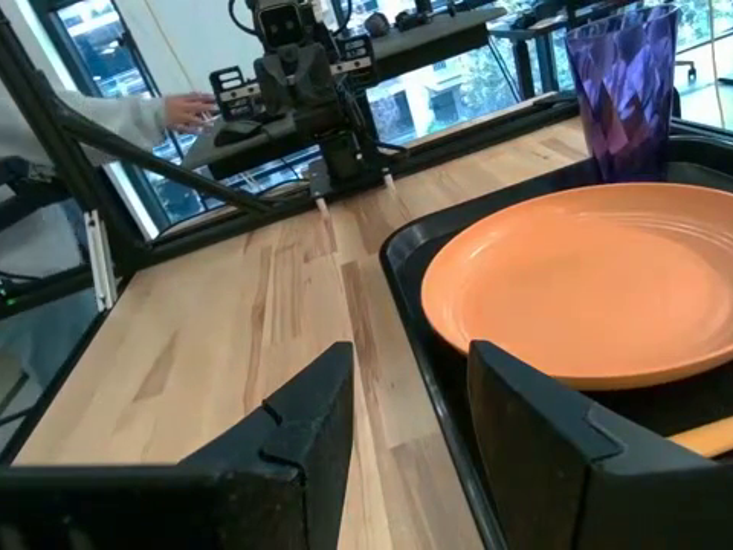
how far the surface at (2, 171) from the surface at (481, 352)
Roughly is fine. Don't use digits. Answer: Ninety-eight centimetres
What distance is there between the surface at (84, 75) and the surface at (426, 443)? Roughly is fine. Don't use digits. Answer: Three hundred sixty-three centimetres
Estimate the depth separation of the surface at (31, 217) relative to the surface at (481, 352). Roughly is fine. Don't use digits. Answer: Eighty centimetres
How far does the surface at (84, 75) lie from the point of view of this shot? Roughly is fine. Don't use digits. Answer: Three hundred thirteen centimetres
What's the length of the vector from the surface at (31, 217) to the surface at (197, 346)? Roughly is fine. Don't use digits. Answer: Sixty-one centimetres
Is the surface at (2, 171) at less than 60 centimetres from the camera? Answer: No
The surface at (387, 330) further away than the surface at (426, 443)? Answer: Yes
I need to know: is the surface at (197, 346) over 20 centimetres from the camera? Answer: Yes
